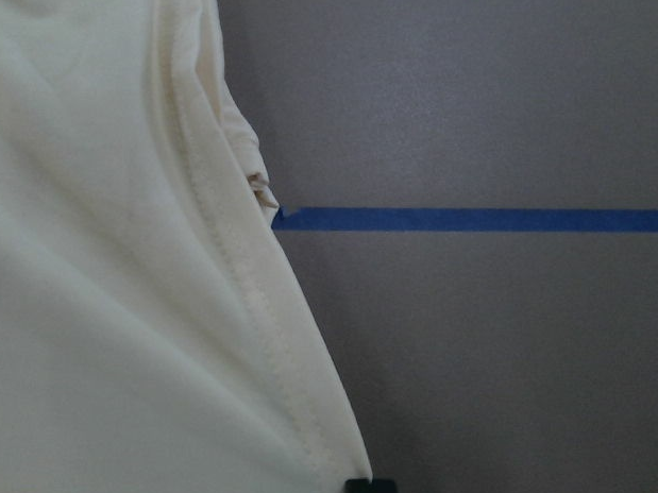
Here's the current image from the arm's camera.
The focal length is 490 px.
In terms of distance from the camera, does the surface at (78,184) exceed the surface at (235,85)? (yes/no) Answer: no
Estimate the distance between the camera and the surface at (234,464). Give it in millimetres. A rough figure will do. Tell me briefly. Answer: The camera is 168 millimetres from the surface at (234,464).
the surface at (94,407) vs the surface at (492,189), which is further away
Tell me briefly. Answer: Probably the surface at (492,189).
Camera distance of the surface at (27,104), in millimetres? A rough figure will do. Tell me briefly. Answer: Roughly 186 millimetres.
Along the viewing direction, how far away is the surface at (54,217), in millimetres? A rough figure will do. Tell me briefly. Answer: 183 millimetres.
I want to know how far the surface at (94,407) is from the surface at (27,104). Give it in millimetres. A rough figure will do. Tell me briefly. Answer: 116 millimetres
